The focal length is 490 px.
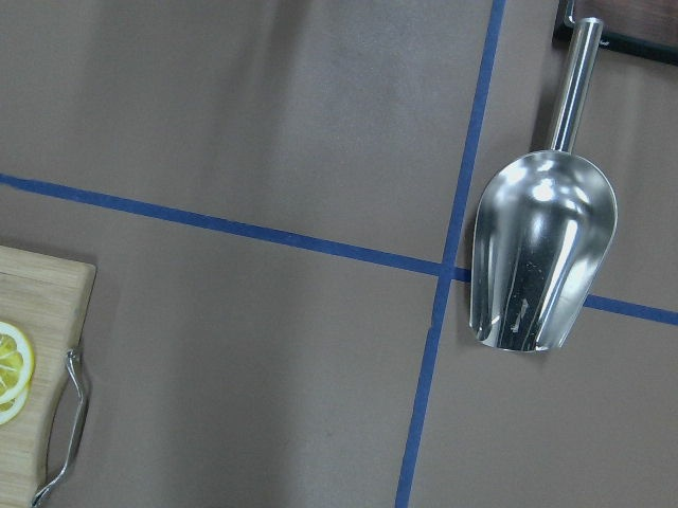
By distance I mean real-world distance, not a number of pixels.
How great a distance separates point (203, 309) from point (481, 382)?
218mm

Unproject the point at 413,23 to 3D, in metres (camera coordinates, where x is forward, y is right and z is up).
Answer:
(0.389, 0.058, 0.182)

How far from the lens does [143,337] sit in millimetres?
369

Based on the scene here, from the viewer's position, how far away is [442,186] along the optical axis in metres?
0.382

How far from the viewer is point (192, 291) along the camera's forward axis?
1.220ft

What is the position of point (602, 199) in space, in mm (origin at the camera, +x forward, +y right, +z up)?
(335, 179, 36)

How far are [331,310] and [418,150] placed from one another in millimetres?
142

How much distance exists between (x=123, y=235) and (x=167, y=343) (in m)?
0.089

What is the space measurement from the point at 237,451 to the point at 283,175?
0.212 metres

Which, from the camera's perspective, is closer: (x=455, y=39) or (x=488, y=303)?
(x=488, y=303)

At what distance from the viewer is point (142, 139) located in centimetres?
37.8

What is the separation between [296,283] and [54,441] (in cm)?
21.3

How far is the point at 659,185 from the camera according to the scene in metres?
0.386

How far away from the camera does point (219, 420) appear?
1.203 feet

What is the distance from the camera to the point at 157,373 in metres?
0.367

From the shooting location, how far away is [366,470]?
0.367 m

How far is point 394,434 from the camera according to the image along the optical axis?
0.369 meters

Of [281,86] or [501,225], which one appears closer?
[501,225]

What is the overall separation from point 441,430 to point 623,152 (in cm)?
26.0

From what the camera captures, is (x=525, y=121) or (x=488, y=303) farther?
(x=525, y=121)

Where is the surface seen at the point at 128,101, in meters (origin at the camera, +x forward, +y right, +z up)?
(0.379, -0.164, 0.117)
